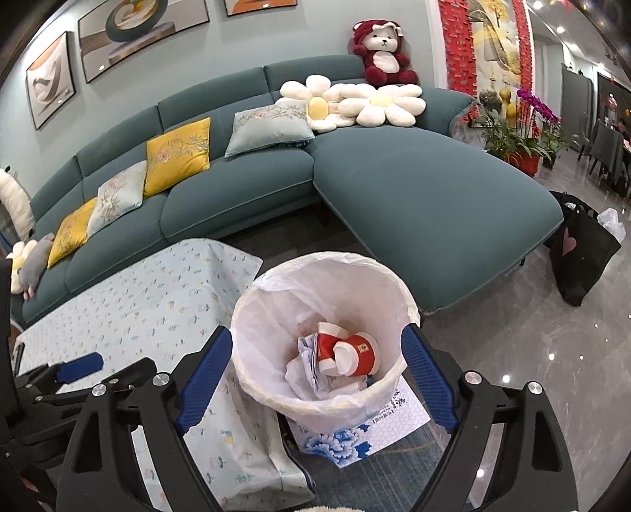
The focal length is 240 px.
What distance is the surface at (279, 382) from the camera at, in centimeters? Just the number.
37.3
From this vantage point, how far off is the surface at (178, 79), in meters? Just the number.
1.030
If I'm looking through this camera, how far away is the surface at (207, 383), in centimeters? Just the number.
9.2
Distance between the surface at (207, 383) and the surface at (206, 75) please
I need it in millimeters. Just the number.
1740
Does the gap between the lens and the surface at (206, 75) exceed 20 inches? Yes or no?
yes
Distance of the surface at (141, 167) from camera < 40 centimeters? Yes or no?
no
